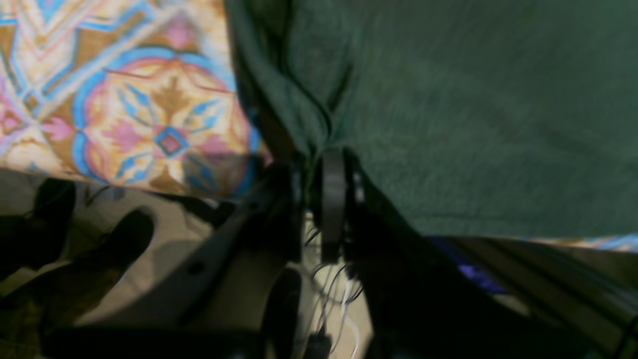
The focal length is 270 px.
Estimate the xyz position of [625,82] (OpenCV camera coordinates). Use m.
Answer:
(0.159, -0.053, 0.139)

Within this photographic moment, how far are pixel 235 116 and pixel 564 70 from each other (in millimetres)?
170

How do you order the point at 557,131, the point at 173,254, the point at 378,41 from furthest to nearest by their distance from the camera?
the point at 173,254, the point at 557,131, the point at 378,41

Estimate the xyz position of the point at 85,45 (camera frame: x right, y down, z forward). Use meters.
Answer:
(-0.111, -0.064, 0.124)

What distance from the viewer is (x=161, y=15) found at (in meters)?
0.124

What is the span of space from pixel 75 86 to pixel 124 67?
2.6 centimetres

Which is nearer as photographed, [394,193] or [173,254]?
[394,193]

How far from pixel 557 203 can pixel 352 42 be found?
0.141 m

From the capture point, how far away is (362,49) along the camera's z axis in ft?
0.398

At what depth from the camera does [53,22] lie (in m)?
0.120

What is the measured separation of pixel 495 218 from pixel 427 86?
0.080 meters

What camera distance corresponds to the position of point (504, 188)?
14.3 centimetres

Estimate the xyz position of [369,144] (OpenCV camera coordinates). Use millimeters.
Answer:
(21, -18, 129)

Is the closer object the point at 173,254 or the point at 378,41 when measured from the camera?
the point at 378,41

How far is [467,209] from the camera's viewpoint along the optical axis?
0.143 m

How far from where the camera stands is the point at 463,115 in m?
0.133

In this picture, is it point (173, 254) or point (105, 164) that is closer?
point (105, 164)

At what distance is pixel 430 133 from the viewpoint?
132 millimetres

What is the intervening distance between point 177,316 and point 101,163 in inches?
4.96

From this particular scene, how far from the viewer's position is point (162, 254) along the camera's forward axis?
919mm

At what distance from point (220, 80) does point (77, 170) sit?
0.087 meters

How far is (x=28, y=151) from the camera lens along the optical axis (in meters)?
0.132

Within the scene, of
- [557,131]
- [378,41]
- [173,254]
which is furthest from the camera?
[173,254]
